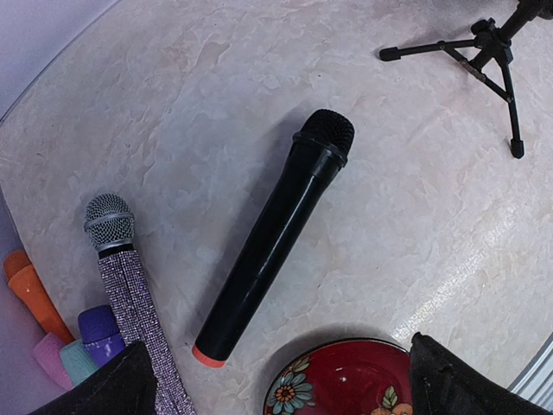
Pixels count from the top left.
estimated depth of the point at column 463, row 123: 27.4 cm
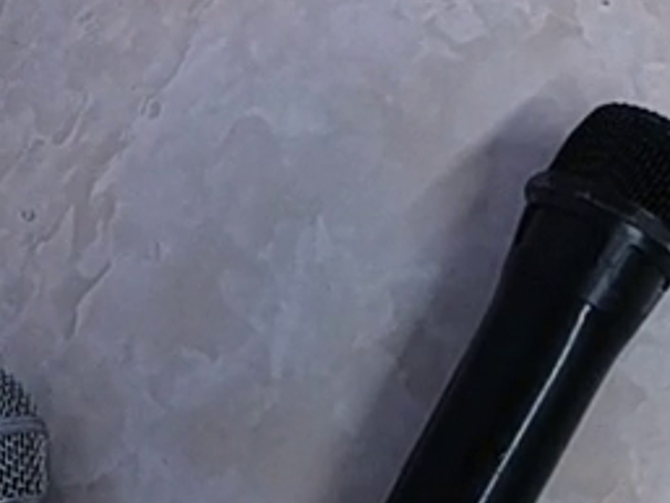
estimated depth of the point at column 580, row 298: 23.0 cm
